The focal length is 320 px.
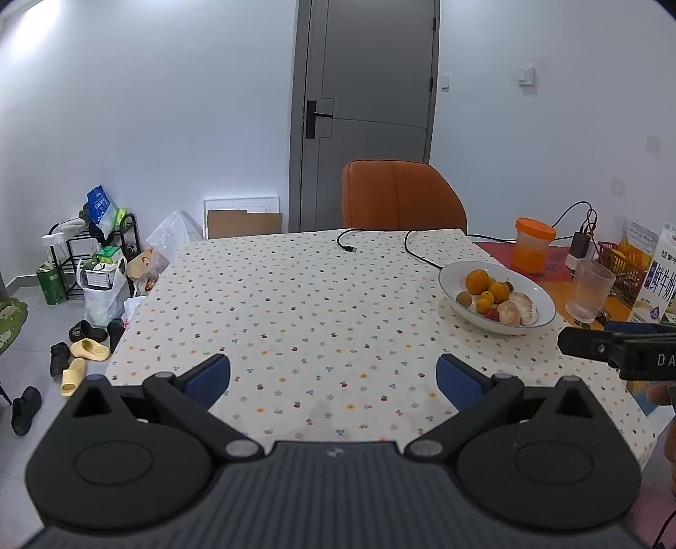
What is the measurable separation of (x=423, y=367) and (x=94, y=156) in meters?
2.124

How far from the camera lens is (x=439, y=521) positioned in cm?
3.8

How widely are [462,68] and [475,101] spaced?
10.13 inches

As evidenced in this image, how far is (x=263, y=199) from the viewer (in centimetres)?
180.5

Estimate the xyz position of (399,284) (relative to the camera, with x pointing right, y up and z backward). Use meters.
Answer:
(0.108, -0.005, -0.525)

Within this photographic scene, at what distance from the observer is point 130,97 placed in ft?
4.344

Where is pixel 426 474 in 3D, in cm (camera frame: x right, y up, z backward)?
(1.8, -3.7, -5.0)

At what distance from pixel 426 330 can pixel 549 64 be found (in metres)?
1.215

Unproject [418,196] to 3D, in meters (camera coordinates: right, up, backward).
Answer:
(0.264, 0.268, -0.944)

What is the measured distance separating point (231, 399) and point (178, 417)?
25.1cm

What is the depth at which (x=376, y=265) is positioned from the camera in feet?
1.942

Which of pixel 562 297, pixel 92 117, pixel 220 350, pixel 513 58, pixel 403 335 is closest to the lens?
pixel 220 350

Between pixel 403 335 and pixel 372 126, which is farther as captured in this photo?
pixel 372 126

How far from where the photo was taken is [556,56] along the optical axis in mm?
733

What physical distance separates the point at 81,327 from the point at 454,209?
1.896 m

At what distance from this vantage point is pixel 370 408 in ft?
0.976

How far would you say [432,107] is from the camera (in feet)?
5.652

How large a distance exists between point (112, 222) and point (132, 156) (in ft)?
1.376

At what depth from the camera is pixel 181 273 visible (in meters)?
0.524

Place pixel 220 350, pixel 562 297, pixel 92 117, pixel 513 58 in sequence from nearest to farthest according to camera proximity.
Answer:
pixel 220 350 → pixel 562 297 → pixel 513 58 → pixel 92 117

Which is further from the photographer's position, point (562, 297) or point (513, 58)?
point (513, 58)

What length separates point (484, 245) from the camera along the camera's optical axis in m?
0.745

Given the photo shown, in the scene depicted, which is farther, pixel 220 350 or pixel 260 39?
pixel 260 39
